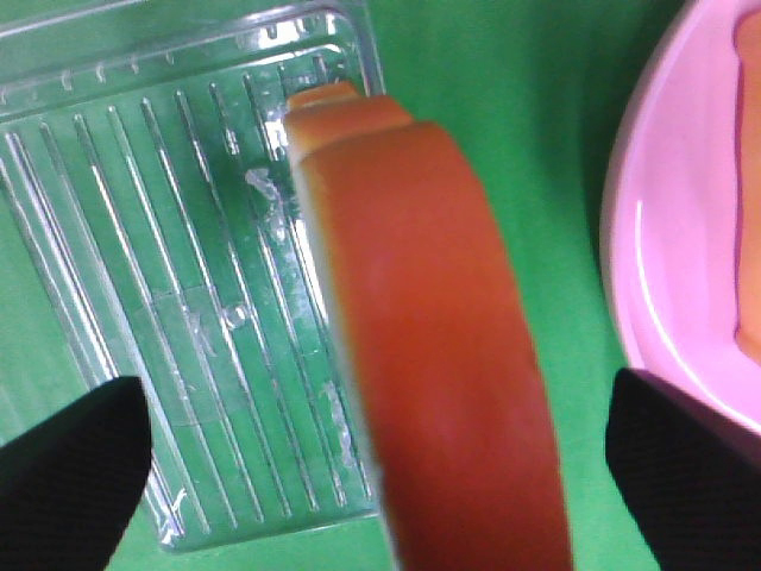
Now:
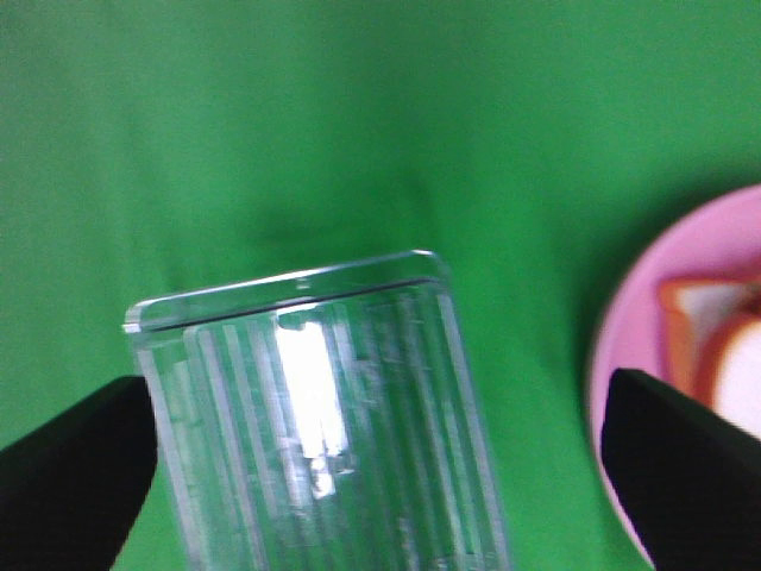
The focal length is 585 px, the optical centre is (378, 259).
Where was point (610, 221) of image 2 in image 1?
out of view
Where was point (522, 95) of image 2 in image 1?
out of view
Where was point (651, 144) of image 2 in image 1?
out of view
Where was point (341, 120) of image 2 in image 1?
out of view
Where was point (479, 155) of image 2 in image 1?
out of view
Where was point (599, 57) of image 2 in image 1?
out of view
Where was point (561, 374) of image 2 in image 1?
[572, 179]
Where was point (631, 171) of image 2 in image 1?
out of view
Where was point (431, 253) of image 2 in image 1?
out of view
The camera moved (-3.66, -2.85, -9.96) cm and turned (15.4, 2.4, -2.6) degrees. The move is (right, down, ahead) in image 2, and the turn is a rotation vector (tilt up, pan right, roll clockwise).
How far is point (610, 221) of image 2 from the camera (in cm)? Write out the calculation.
In image 1: out of view, so can't triangulate
Depth: about 29.2 cm
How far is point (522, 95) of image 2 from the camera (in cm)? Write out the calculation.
In image 1: out of view, so can't triangulate
Depth: about 28.7 cm
